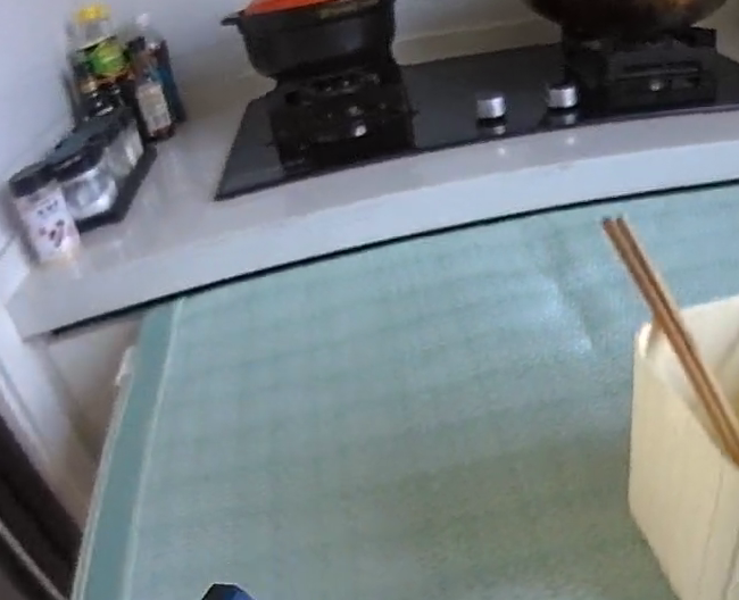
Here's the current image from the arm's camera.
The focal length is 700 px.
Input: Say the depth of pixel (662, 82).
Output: 84.6 cm
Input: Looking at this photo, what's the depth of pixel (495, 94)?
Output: 79.4 cm
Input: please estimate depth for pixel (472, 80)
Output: 98.5 cm
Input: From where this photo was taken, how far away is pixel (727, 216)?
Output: 64.4 cm
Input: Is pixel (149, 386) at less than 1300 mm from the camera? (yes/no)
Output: yes
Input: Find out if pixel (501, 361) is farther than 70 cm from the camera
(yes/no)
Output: no
